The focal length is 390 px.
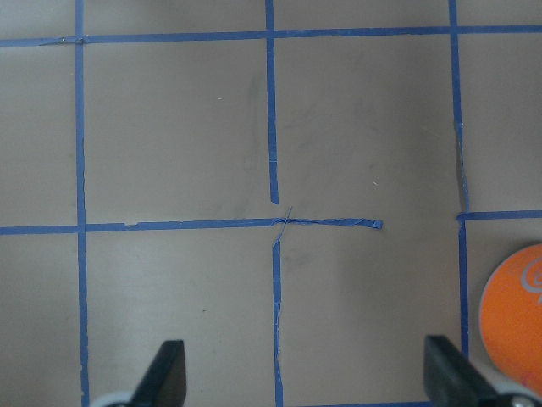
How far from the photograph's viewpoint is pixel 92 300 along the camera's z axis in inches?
19.46

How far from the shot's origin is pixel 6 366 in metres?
0.49

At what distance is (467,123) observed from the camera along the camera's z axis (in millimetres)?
503

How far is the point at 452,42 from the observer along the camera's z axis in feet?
1.65

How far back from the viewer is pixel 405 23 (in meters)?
0.50

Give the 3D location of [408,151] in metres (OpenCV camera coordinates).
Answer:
(0.174, -0.068, 0.502)

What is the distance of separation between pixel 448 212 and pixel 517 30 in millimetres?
251

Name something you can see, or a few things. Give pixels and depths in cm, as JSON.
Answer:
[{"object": "table", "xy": [306, 381], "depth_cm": 49.7}]

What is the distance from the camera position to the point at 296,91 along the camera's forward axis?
0.50 m

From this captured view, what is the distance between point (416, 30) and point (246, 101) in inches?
9.27

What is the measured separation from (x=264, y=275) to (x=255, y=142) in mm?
168

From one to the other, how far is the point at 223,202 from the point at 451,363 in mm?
396

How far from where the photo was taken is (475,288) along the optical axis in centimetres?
50.1

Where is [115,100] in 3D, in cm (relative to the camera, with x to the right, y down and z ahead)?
(-19.8, -13.2, 49.7)

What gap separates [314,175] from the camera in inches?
19.67
